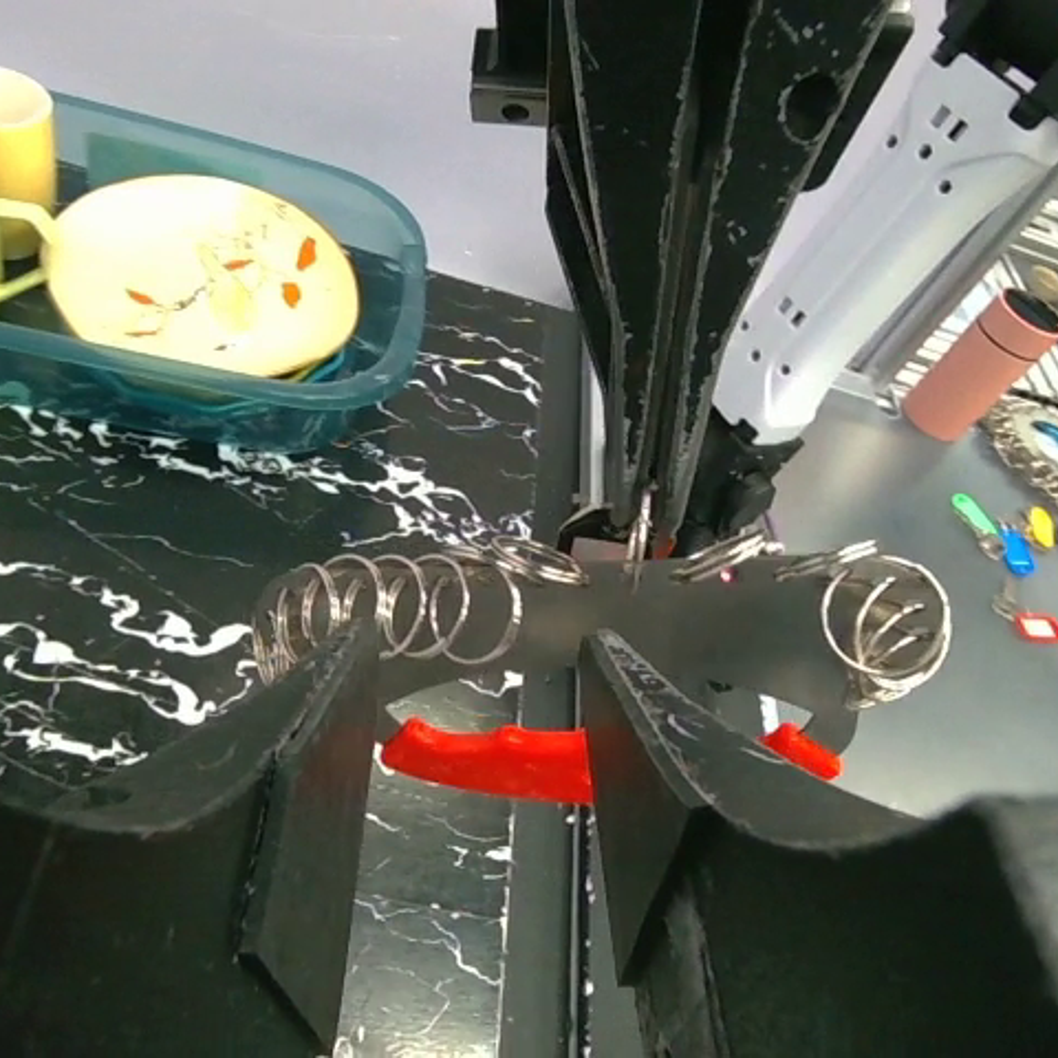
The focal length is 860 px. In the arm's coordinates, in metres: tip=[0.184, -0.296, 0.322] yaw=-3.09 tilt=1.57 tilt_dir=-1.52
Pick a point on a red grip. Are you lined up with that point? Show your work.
Red grip: at (514, 761)
Going straight down, the gripper lands at: (297, 1017)
Gap right in the image ≈ 0.028 m
Gap up in the image ≈ 0.016 m
Image right, in the arm's axes = (cos(yaw), sin(yaw)) = (cos(-3.09), sin(-3.09)) = (-0.999, -0.052)
Image up, in the arm's axes = (-sin(yaw), cos(yaw)) = (0.052, -0.999)
Move = gap right × image right + gap up × image up = 0.028 × (-0.999, -0.052) + 0.016 × (0.052, -0.999) = (-0.027, -0.017) m
Goal = tip + move = (0.184, -0.296) + (-0.027, -0.017) = (0.157, -0.313) m
Distance to move = √((-0.027)² + (-0.017)²) = 0.032 m
Lined up (within 0.02 m)? 0.032 ≥ 0.02, so no
